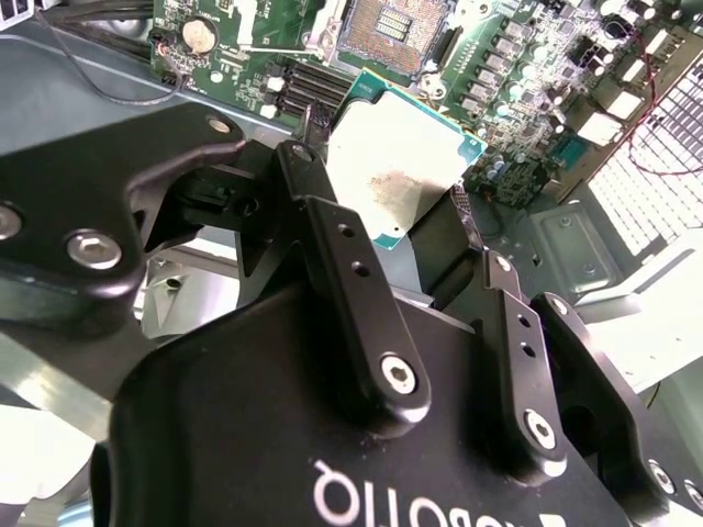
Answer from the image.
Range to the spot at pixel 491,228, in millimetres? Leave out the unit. 330
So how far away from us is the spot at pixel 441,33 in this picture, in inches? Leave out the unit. 10.6
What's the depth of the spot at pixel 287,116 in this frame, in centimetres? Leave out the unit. 31.3
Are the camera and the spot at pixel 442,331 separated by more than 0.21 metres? no
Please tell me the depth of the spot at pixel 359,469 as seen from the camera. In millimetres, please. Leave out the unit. 62
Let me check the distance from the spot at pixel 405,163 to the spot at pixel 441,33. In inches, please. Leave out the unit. 6.6
